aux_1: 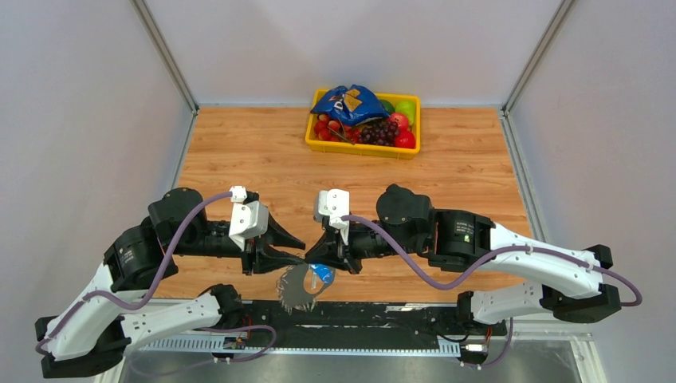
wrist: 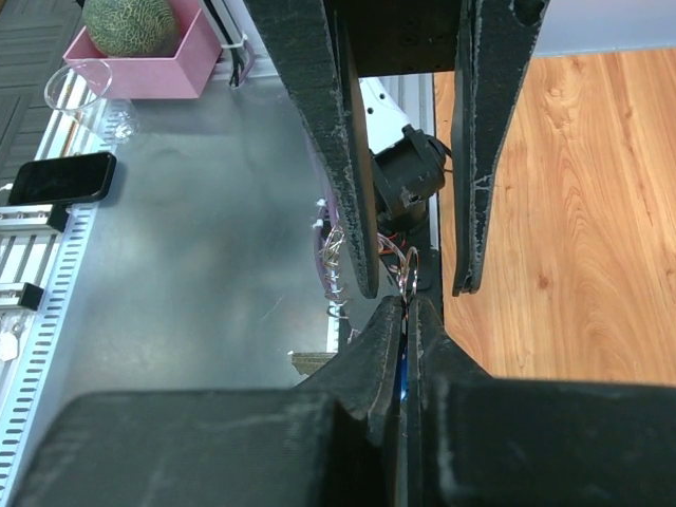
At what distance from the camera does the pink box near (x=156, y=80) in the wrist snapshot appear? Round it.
~64 cm.

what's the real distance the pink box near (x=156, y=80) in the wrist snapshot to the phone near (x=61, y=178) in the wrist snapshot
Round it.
~19 cm.

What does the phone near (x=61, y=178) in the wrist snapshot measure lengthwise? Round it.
~15 cm.

